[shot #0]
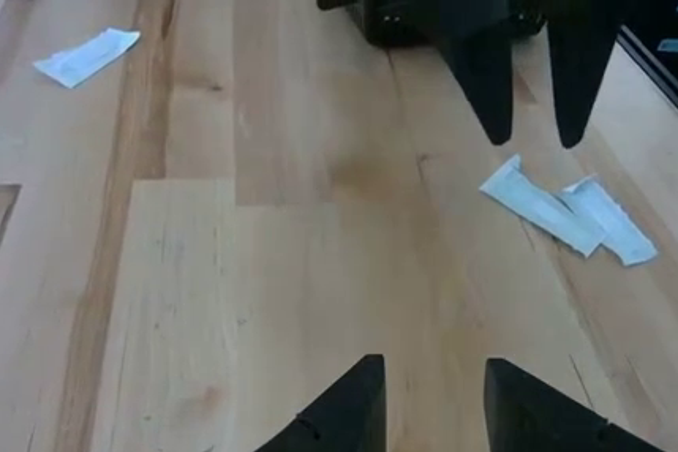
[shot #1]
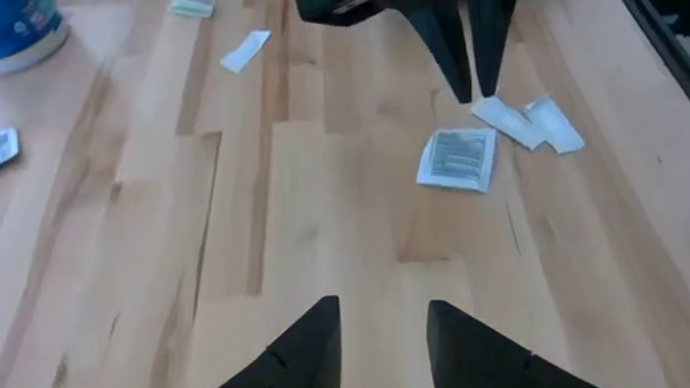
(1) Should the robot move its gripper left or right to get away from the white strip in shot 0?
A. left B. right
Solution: B.
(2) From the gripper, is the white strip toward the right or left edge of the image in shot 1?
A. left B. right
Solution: A.
